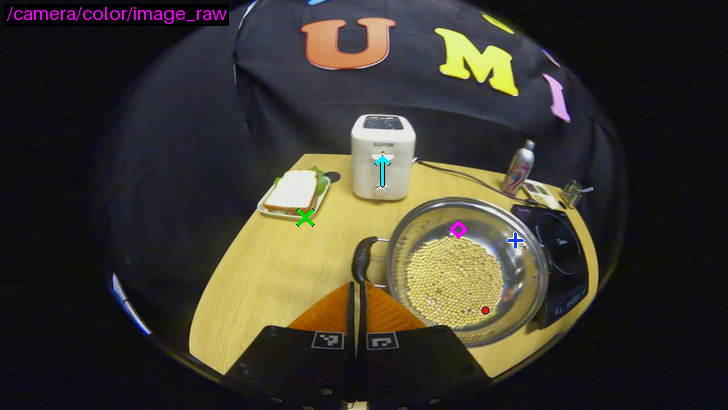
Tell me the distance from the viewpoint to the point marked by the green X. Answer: Approximately 0.330m.
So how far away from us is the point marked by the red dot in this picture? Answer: The camera is 0.186m from the point marked by the red dot.
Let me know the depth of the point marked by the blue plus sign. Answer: It's roughly 0.234m from the lens.
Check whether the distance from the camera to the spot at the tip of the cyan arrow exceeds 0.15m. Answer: yes
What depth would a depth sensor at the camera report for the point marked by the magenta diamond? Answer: Estimated at 0.298m.
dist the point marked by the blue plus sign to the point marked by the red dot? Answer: It comes to 0.147m.
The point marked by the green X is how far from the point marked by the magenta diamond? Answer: Around 0.286m.
